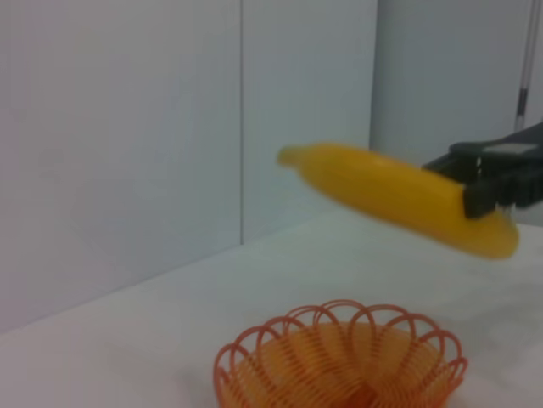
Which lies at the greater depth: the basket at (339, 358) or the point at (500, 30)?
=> The point at (500, 30).
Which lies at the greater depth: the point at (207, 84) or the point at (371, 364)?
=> The point at (207, 84).
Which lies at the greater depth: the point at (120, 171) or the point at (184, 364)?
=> The point at (120, 171).
